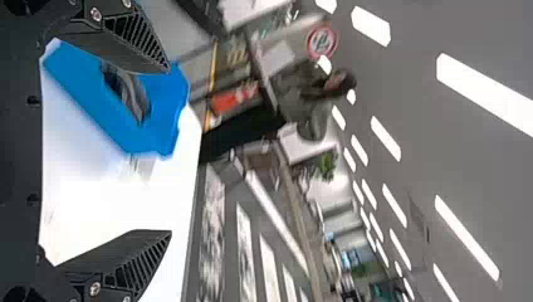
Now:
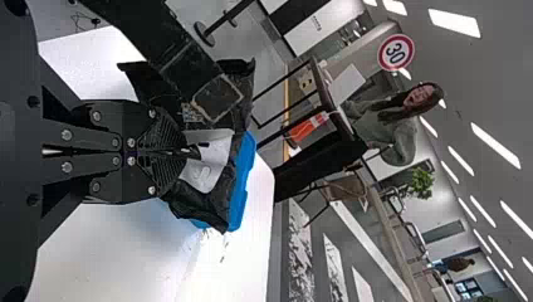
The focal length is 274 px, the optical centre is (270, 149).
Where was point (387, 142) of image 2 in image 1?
[304, 120]
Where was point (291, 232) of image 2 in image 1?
[206, 197]
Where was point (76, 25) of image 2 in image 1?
out of view
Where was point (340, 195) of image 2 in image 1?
[255, 165]
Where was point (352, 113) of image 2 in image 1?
[278, 88]
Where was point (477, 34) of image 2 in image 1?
[386, 41]
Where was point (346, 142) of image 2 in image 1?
[269, 115]
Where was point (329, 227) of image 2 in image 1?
[243, 197]
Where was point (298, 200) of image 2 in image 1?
[217, 171]
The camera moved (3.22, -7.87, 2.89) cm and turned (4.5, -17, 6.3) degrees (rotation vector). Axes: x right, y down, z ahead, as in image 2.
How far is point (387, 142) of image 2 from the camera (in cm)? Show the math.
Same point in image 1: (304, 120)
Lens distortion: small
Corrected for the turn = (304, 120) rotated by (-4.5, 17, -6.3) degrees = (389, 132)
Shift in y = 132 − 142 = -10 px
Pixels from centre = 132 − 149 = -17 px
Depth = (focal length × move down − pixels from centre × move ahead) ÷ shift = (274 × (-7.87) − (-17) × 2.89) ÷ (-10) = (-2156.38 − (-49.13)) ÷ (-10) = -2107.25 ÷ (-10) = 210.7 cm
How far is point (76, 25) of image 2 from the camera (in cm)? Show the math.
Same point in image 1: out of view, so can't triangulate
Depth ≈ 154.4 cm
